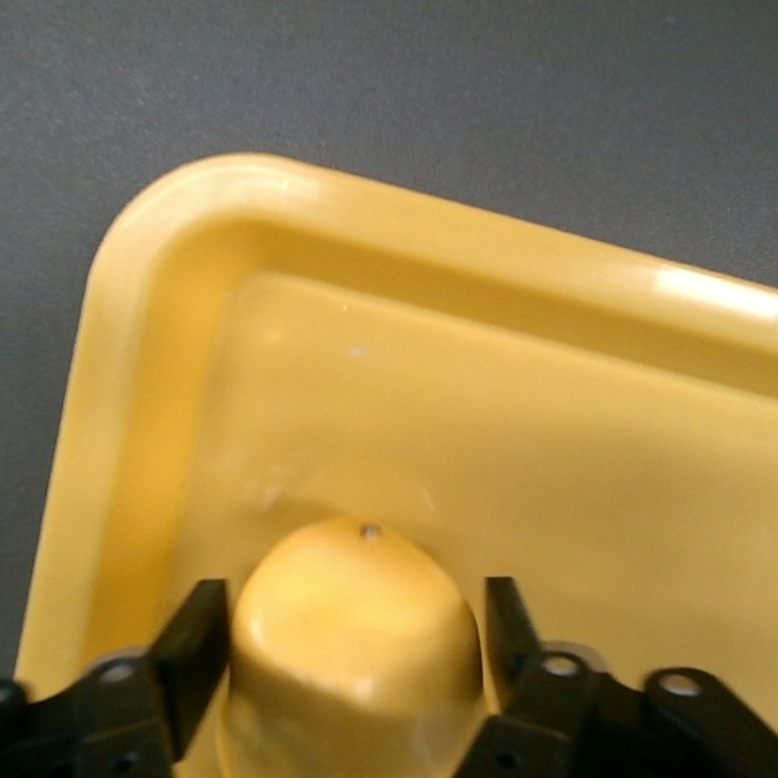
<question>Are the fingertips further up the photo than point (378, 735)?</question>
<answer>Yes</answer>
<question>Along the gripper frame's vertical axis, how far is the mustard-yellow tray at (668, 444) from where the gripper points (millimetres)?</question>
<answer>Up 48 mm</answer>
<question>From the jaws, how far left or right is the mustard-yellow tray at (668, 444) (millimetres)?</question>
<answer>Right 86 mm</answer>
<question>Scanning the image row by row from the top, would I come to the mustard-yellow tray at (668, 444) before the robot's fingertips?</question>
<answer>Yes</answer>
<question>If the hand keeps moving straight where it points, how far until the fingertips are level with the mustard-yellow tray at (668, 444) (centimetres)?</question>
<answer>1.4 cm</answer>
